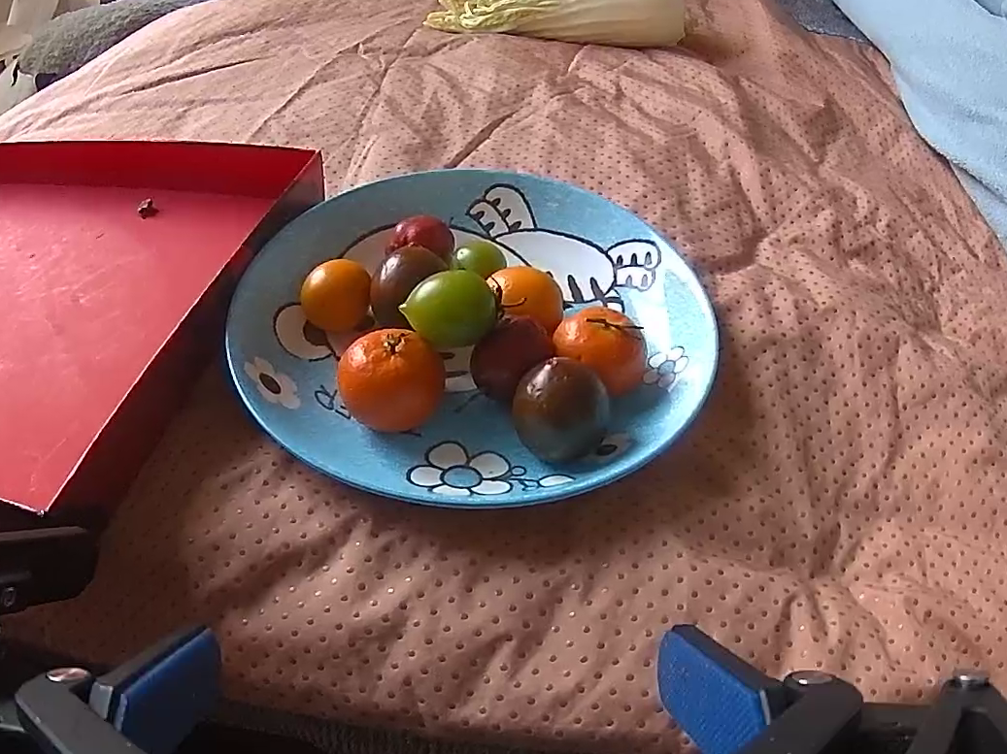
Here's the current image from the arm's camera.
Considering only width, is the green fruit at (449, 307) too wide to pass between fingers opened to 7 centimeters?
no
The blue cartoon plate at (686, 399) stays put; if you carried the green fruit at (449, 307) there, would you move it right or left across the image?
right
